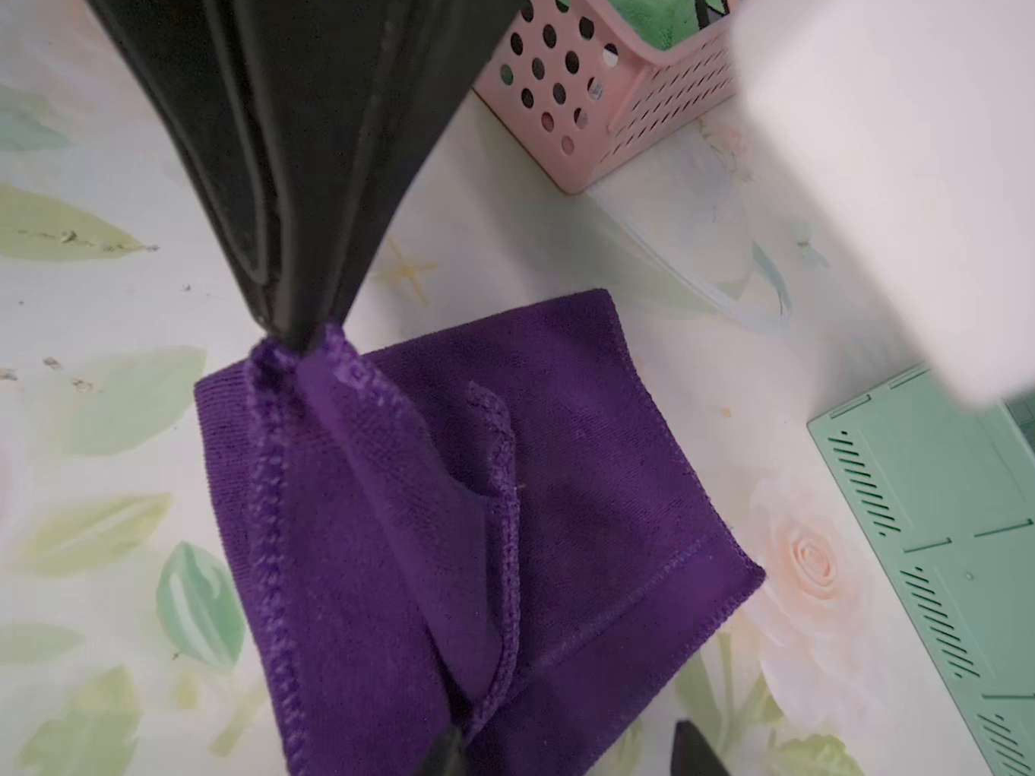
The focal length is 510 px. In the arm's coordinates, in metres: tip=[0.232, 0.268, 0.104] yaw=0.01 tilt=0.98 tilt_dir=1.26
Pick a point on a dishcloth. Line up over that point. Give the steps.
Dishcloth: pixel (591, 492)
Where the gripper would land: (438, 726)
Offset right in the picture ≈ 0.057 m
Offset up in the picture ≈ 0.084 m
Picture right, in the arm's axes = (cos(yaw), sin(yaw)) = (cos(0.01), sin(0.01)) = (1.000, 0.010)
Picture up, in the arm's axes = (-sin(yaw), cos(yaw)) = (-0.010, 1.000)
Move = offset right * picture right + offset up * picture up = 0.057 * (1.000, 0.010) + 0.084 * (-0.010, 1.000) = (0.056, 0.085) m
Target = tip + move = (0.232, 0.268) + (0.056, 0.085) = (0.288, 0.353) m
Distance to move = sqrt(0.056^2 + 0.085^2) = 0.102 m
Lined up to begin with (within 0.02 m)? 0.102 >= 0.02, so no
